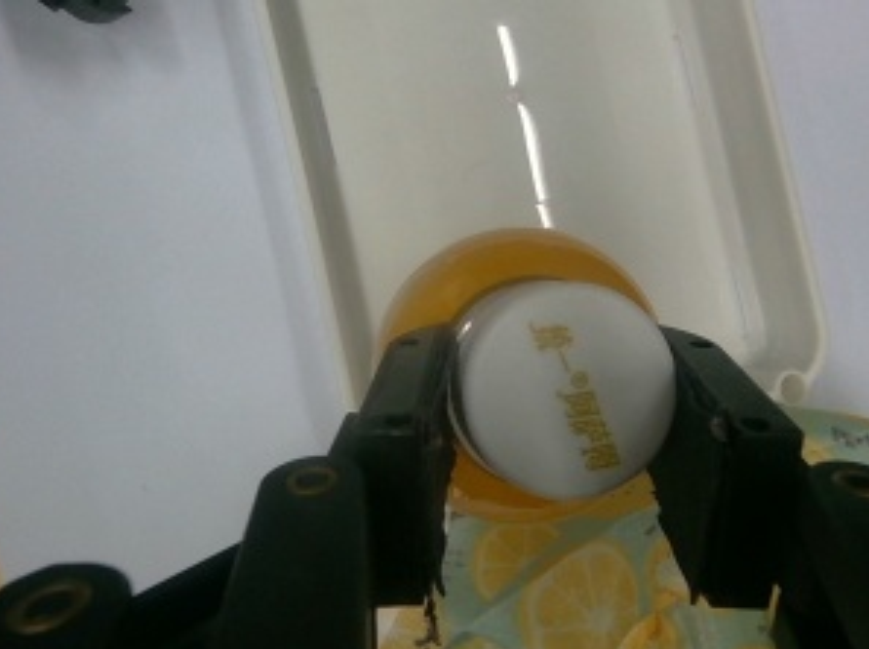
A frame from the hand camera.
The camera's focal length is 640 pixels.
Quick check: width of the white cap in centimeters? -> 3.2 centimetres.
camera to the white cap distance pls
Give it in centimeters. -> 9.3 centimetres.
